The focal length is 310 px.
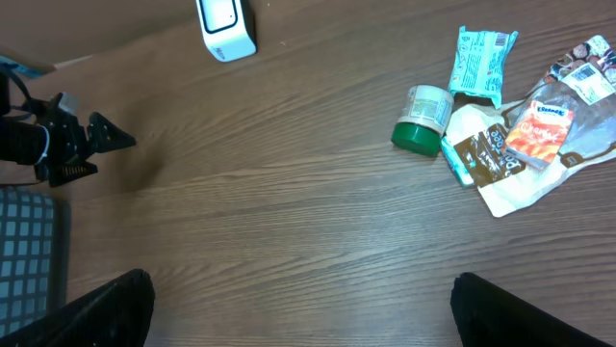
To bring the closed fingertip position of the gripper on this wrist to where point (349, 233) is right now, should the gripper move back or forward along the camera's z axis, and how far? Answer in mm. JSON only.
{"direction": "forward", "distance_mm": 393}

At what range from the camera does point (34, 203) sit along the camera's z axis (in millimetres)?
625

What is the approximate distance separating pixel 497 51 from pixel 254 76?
409 millimetres

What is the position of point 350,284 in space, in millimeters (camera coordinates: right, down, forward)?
(69, 170, 472)

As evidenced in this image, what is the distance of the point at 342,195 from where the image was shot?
19.83 inches

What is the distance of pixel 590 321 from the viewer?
0.370m

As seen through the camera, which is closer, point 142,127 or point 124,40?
point 142,127

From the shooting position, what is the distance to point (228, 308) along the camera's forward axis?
0.532 m

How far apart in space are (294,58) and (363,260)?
382 mm

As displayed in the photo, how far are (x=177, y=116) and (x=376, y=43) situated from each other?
424 millimetres

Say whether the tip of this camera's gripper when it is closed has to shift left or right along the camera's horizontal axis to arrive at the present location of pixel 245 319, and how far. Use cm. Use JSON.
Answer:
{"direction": "left", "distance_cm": 9.8}

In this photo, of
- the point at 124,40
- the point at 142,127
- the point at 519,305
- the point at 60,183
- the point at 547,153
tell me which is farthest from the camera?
the point at 124,40

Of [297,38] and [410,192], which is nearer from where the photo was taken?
[410,192]

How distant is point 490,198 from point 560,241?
3.81 inches

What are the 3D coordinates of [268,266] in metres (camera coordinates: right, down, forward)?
(-0.062, 0.158, 0.523)

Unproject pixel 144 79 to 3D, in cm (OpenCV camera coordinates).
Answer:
(-36.9, -21.3, 71.4)

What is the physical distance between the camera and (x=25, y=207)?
0.610 metres

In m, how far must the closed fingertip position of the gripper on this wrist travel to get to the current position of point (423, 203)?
0.405

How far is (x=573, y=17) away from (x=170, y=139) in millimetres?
711

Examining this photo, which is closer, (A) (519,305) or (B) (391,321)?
(A) (519,305)

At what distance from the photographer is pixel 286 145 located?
1.824 feet

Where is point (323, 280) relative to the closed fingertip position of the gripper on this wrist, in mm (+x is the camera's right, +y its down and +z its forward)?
(29, 135, 392)

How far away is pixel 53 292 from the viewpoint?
637 millimetres

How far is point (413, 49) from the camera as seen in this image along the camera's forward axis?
0.512 m

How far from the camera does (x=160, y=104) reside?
2.235ft

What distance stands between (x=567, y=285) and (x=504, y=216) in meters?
0.104

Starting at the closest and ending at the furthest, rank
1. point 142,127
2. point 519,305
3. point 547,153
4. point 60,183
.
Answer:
1. point 519,305
2. point 547,153
3. point 60,183
4. point 142,127
